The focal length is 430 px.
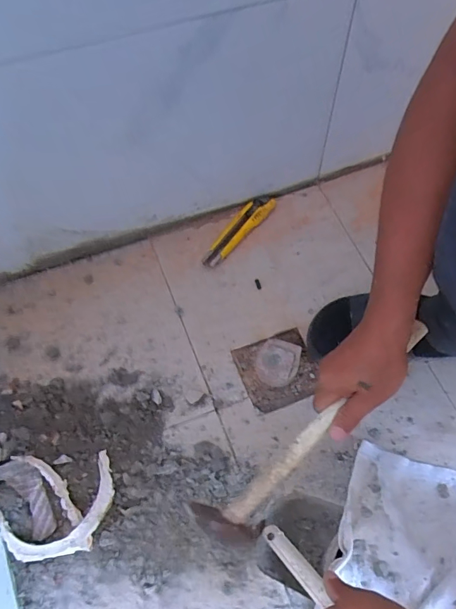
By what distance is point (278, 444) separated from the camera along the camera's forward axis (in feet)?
1.764

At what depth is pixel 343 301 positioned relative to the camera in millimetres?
603

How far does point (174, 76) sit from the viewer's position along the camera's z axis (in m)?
0.487

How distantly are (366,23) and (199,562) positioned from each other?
0.669 m

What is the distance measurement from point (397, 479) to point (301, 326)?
244 mm

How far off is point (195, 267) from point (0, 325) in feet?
0.975

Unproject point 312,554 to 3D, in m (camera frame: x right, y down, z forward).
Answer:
(0.108, 0.322, 0.516)

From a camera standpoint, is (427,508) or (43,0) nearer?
(43,0)

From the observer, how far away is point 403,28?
0.562 meters

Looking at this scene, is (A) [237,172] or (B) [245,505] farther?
(A) [237,172]

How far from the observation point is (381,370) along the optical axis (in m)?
0.410

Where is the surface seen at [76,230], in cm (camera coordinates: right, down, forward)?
(-21.9, -10.5, 65.2)

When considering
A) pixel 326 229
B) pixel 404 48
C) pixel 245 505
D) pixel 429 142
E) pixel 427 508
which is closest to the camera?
pixel 429 142

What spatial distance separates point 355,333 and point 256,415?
192 mm

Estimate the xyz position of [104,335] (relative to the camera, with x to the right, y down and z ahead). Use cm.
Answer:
(-17.8, 4.6, 63.2)

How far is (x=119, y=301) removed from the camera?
0.658 meters

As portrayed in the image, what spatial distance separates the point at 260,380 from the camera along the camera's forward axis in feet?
1.882

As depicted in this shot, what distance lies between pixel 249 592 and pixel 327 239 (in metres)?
0.515

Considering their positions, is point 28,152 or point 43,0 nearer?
point 43,0

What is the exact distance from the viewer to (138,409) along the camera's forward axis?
55.9cm

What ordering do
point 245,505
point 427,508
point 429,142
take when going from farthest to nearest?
point 427,508, point 245,505, point 429,142

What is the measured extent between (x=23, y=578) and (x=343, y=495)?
1.264ft

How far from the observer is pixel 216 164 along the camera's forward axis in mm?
636
